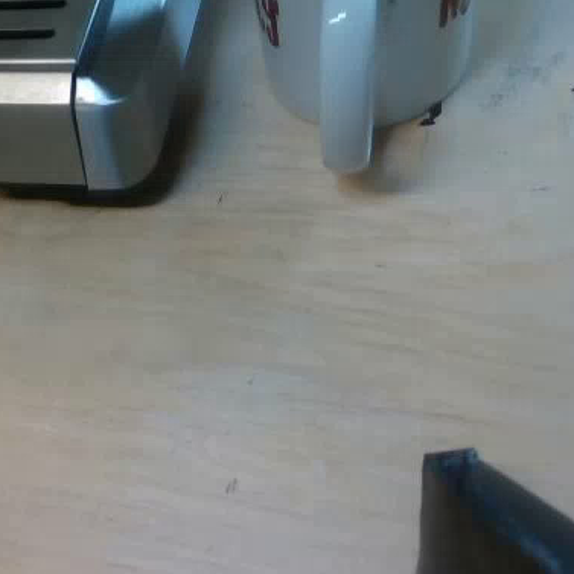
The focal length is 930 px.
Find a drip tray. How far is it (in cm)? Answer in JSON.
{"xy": [2, 66], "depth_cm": 33.7}
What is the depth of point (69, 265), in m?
0.36
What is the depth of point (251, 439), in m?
0.30
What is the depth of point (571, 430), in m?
0.28
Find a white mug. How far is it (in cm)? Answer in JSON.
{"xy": [367, 28], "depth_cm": 28.2}
